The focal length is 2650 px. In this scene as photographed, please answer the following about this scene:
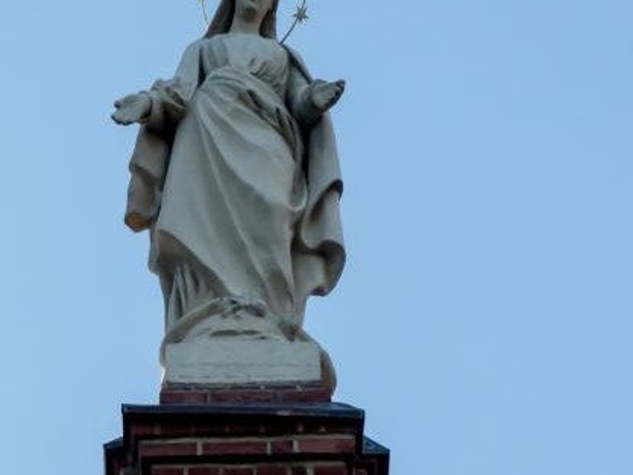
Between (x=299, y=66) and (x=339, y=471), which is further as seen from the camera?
(x=299, y=66)

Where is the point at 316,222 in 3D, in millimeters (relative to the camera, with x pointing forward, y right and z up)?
(13784, 0, 79)

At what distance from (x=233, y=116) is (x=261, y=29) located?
1.12m

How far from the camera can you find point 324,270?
539 inches

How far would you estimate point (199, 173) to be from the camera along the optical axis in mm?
13657

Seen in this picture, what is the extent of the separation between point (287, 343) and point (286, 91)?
79.6 inches

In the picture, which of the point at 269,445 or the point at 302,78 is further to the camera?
the point at 302,78

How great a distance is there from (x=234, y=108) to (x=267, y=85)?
365mm

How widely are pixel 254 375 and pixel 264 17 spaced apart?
9.63 feet

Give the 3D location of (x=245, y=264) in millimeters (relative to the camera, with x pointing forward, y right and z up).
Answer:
(13347, -359, -138)

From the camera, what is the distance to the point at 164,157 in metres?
14.0

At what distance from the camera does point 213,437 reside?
1215 cm

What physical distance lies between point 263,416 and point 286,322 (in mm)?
992

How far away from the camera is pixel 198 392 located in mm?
12560

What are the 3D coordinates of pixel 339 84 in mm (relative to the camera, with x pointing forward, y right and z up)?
(14086, 121, 814)

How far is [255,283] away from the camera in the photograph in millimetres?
13285

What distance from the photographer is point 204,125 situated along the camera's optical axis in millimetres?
13846

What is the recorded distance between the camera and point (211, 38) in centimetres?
1471

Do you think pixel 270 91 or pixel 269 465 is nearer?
pixel 269 465

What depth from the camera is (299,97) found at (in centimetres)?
1424

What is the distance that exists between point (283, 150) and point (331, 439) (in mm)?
2260
